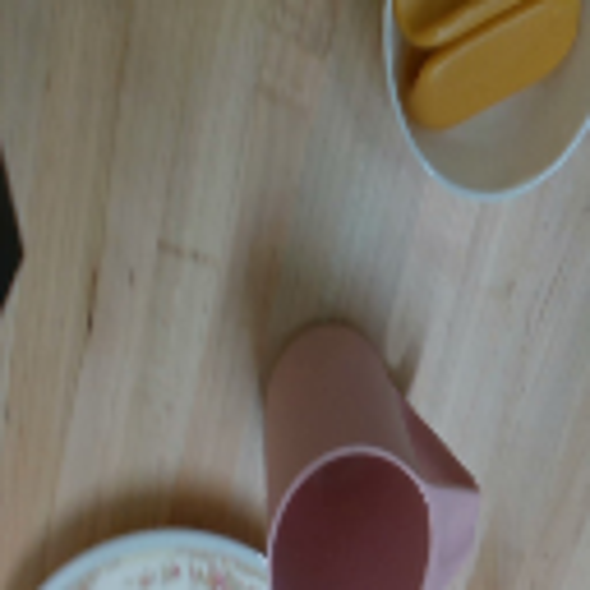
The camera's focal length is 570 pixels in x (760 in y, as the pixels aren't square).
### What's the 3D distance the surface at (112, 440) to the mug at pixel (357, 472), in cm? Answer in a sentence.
A string stretched from the surface at (112, 440) to the mug at pixel (357, 472) would measure 14.5 centimeters.

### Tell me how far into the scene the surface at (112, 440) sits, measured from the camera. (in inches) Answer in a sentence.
The surface at (112, 440) lies at roughly 13.4 inches from the camera.

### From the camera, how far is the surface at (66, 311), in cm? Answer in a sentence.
Seen from the camera, the surface at (66, 311) lies at a depth of 32.1 centimeters.

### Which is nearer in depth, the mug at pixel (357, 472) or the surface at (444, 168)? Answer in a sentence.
Between the mug at pixel (357, 472) and the surface at (444, 168), the lens is nearest to the surface at (444, 168).

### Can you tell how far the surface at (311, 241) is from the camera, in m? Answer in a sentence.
Along the camera's viewing axis, the surface at (311, 241) is 0.320 meters out.

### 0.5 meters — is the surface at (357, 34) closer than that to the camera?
yes

